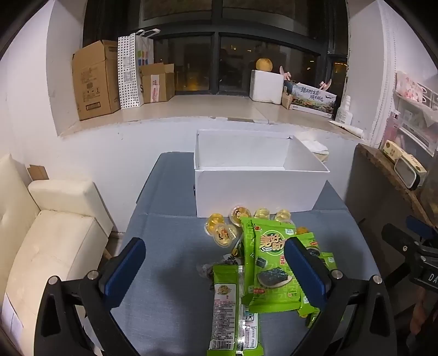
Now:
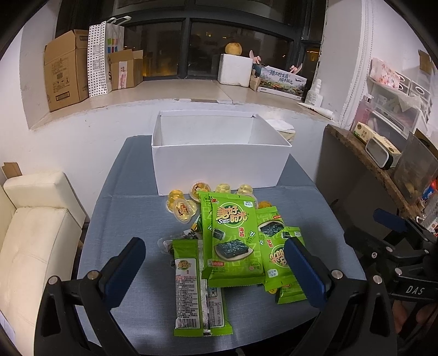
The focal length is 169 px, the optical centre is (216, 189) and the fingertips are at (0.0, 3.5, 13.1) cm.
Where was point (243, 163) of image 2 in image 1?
[284, 188]
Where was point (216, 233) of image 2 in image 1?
[259, 261]
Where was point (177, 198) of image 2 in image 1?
[217, 222]
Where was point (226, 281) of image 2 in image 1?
[265, 307]
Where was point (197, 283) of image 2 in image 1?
[235, 308]
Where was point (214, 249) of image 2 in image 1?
[257, 277]
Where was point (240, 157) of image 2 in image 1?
[282, 183]
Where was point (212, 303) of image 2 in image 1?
[247, 327]
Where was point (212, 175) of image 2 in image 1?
[251, 198]
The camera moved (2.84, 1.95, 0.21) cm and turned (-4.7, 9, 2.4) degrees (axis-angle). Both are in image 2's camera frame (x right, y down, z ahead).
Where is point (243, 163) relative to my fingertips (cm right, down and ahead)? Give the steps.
In image 1: (284, 188)
Lens distortion: too large to triangulate
Estimated depth ≈ 33.2 cm
Right of the camera ≈ 5.5 cm
Down from the camera ≈ -5.4 cm
From the fingertips = (right, down, depth) - fingertips = (5.5, -5.4, 33.2) - (0.0, 3.5, 13.1) = (5.5, -8.9, 20.1) cm
Would closing now pinch that exact spot? no
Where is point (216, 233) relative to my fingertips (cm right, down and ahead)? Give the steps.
In image 1: (259, 261)
Lens distortion: too large to triangulate
Estimated depth ≈ 22.9 cm
Right of the camera = (x - centre x) · depth / focal length = (216 - 216) · 22.9 / 169 = 0.0 cm
Down from the camera = (y - centre y) · depth / focal length = (233 - 189) · 22.9 / 169 = 6.0 cm
From the fingertips = (right, down, depth) - fingertips = (0.0, 6.0, 22.9) - (0.0, 3.5, 13.1) = (0.0, 2.5, 9.8) cm
Would closing now pinch that exact spot? no
